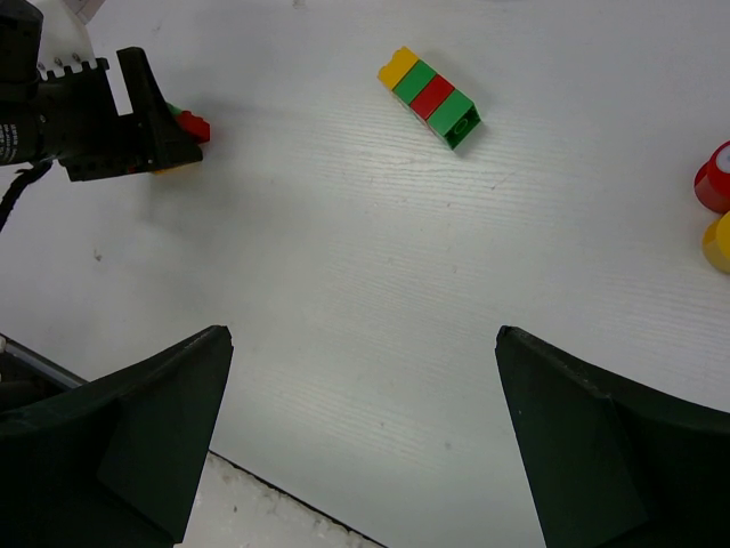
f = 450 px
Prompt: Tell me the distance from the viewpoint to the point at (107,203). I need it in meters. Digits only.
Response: 0.522

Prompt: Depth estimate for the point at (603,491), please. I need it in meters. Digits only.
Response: 0.081

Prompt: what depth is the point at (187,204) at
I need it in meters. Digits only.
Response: 0.468

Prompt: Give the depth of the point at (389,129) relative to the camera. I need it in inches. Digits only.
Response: 14.9

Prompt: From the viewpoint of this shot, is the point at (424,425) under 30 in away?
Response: yes

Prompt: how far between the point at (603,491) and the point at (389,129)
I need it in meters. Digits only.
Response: 0.338

